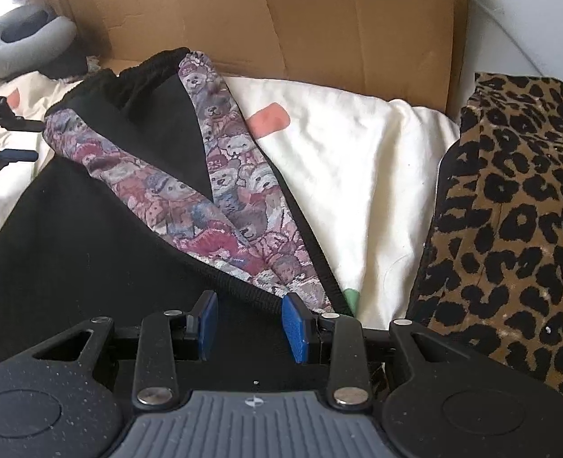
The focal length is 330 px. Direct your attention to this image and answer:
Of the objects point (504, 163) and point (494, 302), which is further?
point (504, 163)

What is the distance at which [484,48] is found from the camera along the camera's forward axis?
0.883 ft

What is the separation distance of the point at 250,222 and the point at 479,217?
0.566ft

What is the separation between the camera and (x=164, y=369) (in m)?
0.065

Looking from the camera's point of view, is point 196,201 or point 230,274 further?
point 196,201

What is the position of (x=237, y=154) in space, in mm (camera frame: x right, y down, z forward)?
(-44, -74, 326)

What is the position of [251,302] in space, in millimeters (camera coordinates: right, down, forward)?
(-20, 49, 221)

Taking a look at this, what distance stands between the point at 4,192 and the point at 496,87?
0.627 meters

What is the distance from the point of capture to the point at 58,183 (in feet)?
1.035

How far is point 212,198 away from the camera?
0.297 meters

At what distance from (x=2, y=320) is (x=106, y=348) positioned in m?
0.255

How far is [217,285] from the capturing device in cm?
23.2

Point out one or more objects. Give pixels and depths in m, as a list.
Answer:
- leopard-print cloth (529, 230): 0.157 m
- flattened cardboard sheet (304, 15): 0.345 m
- cream bedsheet (349, 167): 0.297 m
- black garment (80, 257): 0.256 m
- grey neck pillow (26, 41): 0.497 m

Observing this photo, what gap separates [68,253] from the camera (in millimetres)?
260

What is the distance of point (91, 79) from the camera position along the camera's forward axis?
1.349ft

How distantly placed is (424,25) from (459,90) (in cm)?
8.8

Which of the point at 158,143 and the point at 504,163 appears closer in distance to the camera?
the point at 504,163

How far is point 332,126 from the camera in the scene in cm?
34.4
